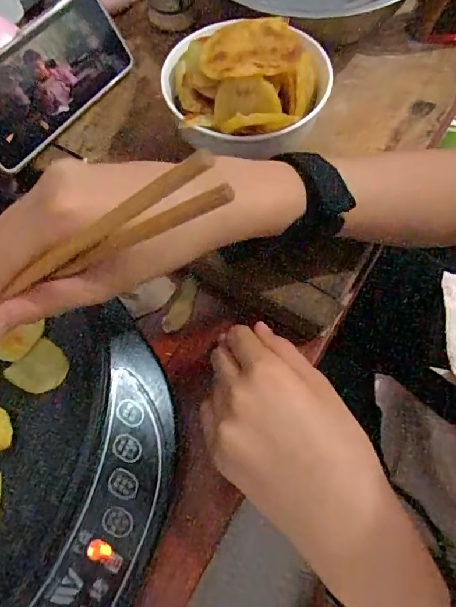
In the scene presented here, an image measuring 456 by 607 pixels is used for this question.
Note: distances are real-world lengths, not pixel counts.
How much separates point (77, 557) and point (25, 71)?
342 mm

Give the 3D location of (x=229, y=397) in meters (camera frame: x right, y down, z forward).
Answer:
(0.000, 0.049, 0.254)

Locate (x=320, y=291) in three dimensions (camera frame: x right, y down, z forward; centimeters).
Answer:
(6.4, -1.1, 32.5)

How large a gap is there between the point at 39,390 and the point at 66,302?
0.388 ft

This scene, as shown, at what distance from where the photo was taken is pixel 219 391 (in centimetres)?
27.5

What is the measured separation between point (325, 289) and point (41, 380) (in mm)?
202

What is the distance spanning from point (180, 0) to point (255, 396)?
375 millimetres

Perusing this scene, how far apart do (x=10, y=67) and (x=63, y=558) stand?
0.34 m

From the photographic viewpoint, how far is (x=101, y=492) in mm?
264

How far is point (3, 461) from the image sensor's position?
0.28 metres

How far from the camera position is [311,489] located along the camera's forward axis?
0.24 meters

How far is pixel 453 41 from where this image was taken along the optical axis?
408 millimetres

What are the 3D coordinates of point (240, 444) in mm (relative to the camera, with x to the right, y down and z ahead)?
(6, 70, 246)

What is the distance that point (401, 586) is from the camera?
9.23 inches

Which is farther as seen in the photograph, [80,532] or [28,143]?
[28,143]

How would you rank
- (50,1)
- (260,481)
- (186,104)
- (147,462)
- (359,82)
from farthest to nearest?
(50,1)
(359,82)
(186,104)
(147,462)
(260,481)

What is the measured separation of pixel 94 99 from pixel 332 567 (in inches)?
15.03

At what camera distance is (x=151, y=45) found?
0.41 metres

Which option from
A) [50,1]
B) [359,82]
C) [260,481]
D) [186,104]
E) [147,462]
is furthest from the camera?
[50,1]

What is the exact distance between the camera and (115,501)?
0.27 metres

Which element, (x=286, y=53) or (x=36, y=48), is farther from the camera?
(x=36, y=48)

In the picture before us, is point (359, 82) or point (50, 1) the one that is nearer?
point (359, 82)

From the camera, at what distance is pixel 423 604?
0.23 m
